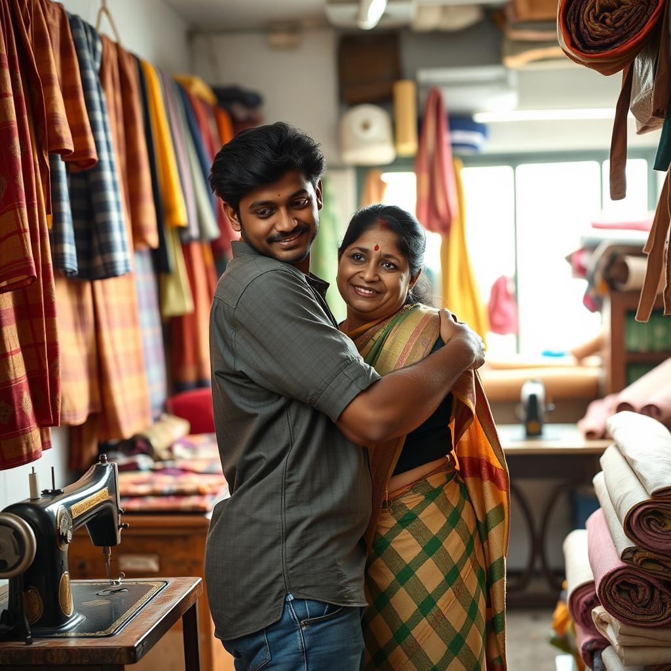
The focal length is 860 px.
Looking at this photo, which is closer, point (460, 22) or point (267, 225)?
point (267, 225)

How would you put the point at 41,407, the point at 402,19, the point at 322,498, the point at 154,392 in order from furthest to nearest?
the point at 402,19 > the point at 154,392 > the point at 41,407 > the point at 322,498

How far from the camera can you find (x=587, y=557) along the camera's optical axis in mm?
2303

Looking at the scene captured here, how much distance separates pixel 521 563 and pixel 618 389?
1199 mm

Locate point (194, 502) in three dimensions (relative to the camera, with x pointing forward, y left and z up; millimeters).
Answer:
(2809, 462, -548)

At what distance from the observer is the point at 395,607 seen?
1.73 meters

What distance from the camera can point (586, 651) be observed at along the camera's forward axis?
6.70 ft

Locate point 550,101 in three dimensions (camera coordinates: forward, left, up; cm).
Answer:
(460, -115, 126)

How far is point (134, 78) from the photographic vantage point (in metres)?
3.12

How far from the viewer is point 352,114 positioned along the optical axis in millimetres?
4551

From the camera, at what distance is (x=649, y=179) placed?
4.73 meters

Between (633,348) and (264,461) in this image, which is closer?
(264,461)

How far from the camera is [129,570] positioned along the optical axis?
2.89 m

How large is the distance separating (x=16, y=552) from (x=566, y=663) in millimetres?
1764

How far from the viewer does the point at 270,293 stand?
1.50m

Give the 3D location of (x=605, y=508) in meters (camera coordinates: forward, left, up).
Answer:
(2.04, -0.64, -0.41)

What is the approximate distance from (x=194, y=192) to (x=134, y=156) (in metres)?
0.68

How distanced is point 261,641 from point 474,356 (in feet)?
2.22

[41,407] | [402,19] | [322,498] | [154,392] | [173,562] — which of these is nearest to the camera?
[322,498]

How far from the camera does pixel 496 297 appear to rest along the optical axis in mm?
4727

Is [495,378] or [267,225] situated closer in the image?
[267,225]

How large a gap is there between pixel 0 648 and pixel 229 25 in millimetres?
3971

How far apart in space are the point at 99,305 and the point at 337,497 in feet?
5.31
